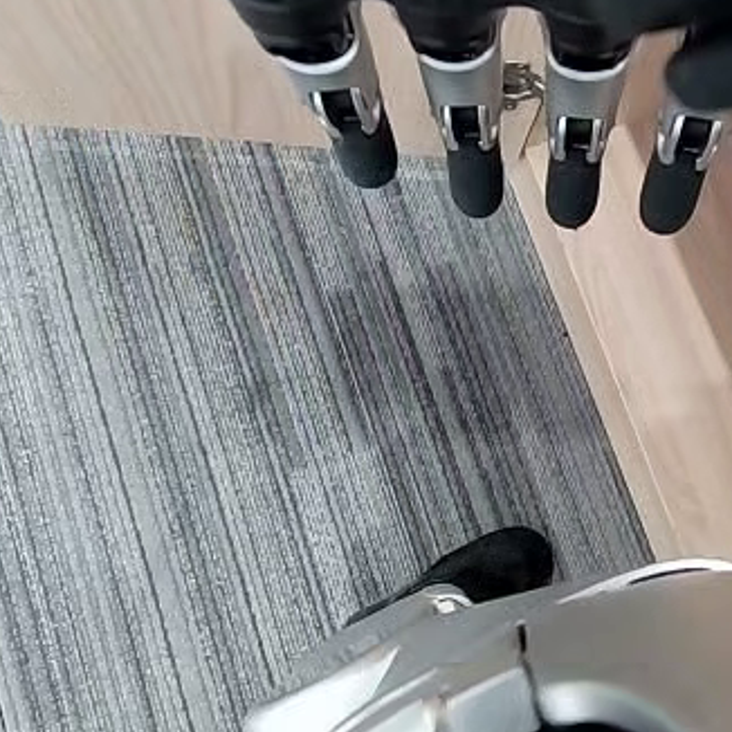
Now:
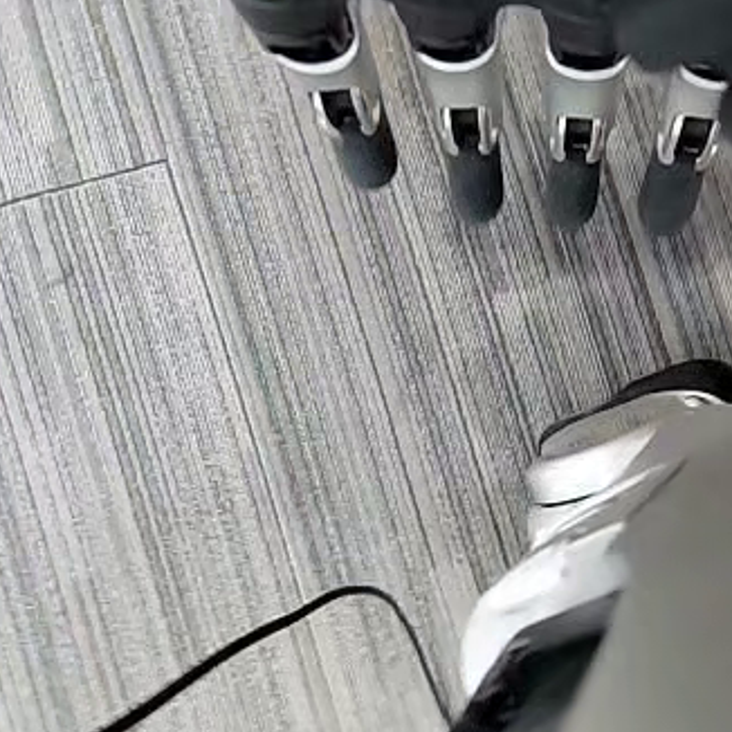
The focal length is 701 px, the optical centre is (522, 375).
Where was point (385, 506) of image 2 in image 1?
[152, 729]
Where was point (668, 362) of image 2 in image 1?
[478, 533]
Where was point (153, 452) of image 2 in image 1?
out of view
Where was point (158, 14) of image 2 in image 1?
out of view
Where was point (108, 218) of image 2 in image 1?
out of view
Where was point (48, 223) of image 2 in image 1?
out of view
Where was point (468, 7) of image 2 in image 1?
on the gripper
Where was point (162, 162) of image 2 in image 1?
out of view
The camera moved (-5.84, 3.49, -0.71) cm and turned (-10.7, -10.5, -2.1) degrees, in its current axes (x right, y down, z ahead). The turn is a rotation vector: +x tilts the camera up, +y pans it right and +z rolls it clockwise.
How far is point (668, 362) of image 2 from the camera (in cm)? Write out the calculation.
Match in image 1: (478, 533)
Lens distortion: small
Corrected for the turn = (478, 533) rotated by (10.7, 10.5, 2.1) degrees = (604, 400)
Disparity in x = 604 - 668 = -64 px
Pixels from centre = 604 - 522 = 82 px
Depth = (focal length * move right - pixels from centre * move ahead) / disparity = (701 * (-5.84) - 82 * (-0.71)) / (-64) = (-4093.84 - (-58.22)) / (-64) = -4035.62 / (-64) = 63.1 cm
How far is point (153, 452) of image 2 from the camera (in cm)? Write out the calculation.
Match in image 1: out of view, so can't triangulate
Depth ≈ 60.1 cm
